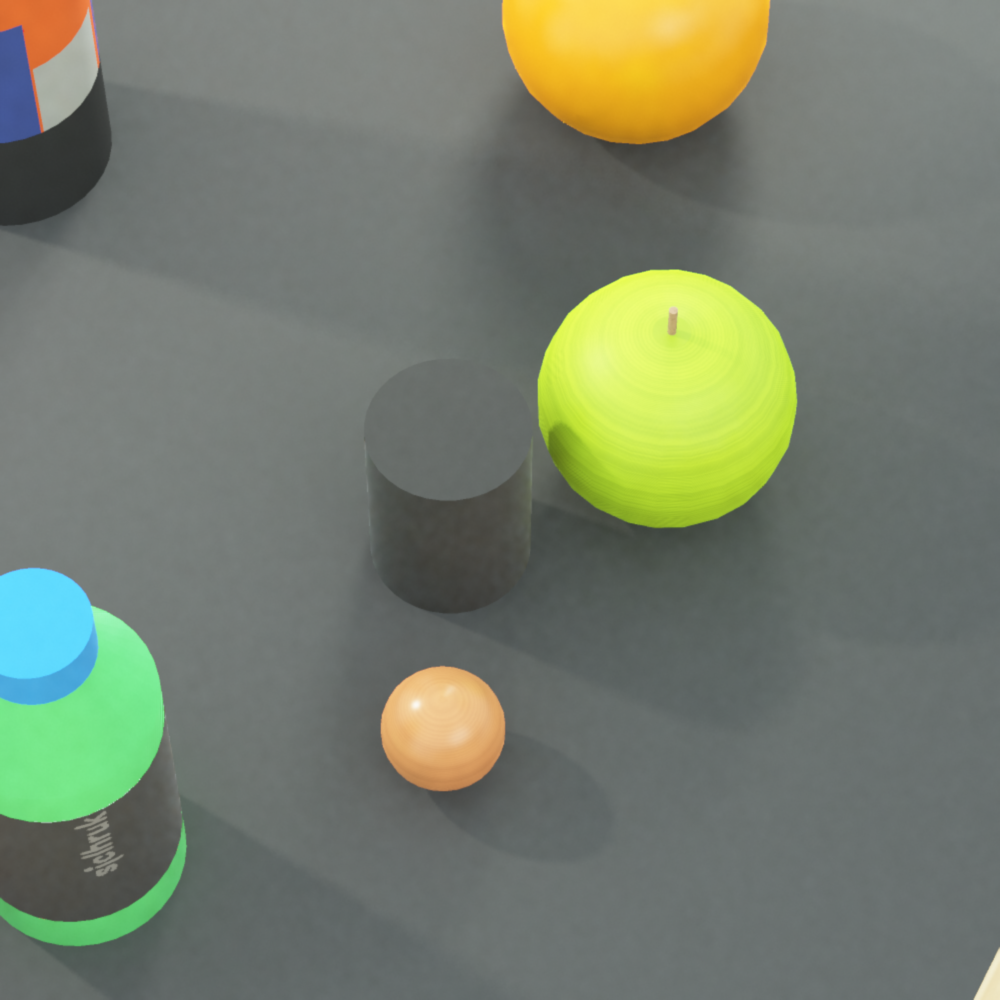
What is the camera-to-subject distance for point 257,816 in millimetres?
930

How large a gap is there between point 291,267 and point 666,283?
0.437 ft

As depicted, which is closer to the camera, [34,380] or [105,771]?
[105,771]

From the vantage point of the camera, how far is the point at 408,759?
0.913m

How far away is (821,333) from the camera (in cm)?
101.2

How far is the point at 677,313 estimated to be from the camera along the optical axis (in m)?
0.924

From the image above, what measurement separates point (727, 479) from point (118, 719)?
0.630 feet

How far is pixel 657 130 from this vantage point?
3.337 feet

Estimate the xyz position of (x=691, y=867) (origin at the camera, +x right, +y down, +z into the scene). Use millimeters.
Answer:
(51, 98, 922)

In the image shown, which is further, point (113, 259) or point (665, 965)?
point (113, 259)

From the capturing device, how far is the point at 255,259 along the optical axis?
1.026 m

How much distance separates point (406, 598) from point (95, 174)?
0.173 meters

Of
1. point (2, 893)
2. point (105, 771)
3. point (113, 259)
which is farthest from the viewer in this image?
point (113, 259)

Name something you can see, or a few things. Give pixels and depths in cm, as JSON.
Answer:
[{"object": "ball", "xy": [443, 728], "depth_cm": 90.8}]

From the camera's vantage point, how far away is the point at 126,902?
897mm

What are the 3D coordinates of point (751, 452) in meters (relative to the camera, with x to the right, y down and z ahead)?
(0.068, -0.013, 0.936)

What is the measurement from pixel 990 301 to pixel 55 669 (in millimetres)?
336

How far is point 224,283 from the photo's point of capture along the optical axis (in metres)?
1.021
